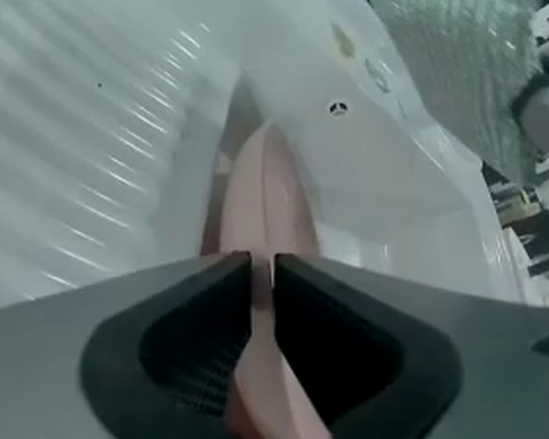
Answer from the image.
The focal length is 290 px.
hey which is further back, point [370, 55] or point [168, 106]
point [370, 55]
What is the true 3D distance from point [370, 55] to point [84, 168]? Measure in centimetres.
roughly 28.2 cm
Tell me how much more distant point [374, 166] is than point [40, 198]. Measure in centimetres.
roughly 23.6 cm
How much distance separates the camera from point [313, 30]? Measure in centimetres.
roughly 20.1 cm
